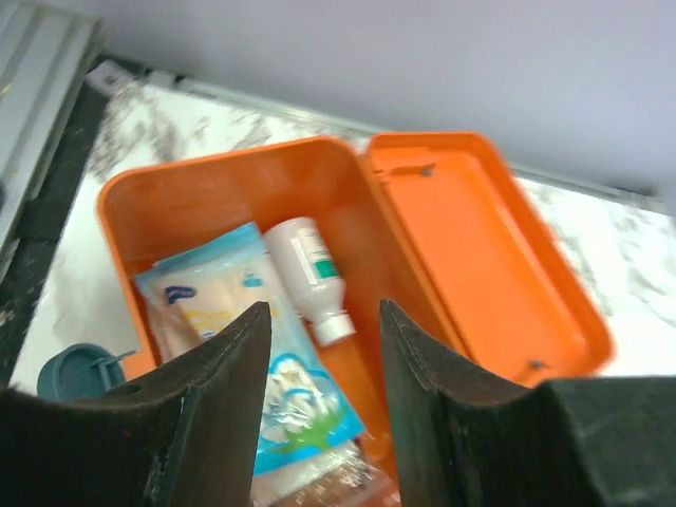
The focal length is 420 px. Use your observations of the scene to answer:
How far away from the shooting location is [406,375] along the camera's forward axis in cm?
8.5

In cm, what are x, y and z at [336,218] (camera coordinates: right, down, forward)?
(-0.3, -2.8, 31.4)

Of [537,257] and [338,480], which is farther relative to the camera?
[537,257]

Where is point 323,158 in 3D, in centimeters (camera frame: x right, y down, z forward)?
(-1.2, -6.6, 28.1)

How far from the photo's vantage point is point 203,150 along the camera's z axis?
1.248 feet

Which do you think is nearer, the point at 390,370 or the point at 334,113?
the point at 390,370

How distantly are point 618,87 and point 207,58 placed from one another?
44.8 cm

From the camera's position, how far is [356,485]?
0.745ft

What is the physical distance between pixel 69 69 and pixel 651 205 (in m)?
0.738

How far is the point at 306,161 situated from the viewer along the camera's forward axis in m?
0.280

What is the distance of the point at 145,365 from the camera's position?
182mm

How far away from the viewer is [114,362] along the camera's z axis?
0.600ft

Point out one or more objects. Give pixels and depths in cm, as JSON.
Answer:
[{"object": "counter", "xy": [634, 255], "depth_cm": 51.7}]

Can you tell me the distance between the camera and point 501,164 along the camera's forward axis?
367 mm

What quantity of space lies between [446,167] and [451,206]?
0.039 m

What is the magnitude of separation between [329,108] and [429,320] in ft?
1.071

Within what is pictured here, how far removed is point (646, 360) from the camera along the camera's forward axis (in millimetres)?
450
